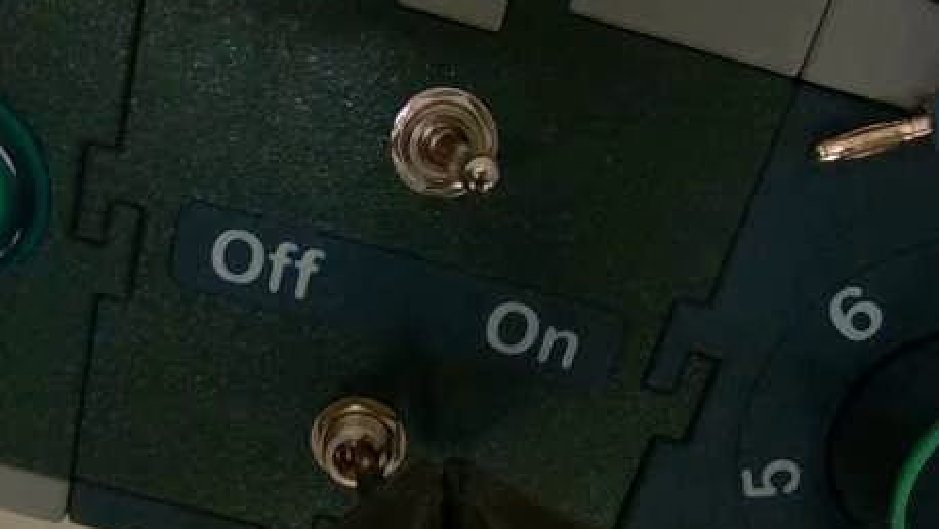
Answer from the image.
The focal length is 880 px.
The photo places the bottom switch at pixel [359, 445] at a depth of 15.3 cm.
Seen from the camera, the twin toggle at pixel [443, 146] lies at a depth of 13.6 cm.
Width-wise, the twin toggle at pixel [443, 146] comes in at 1.7 cm.
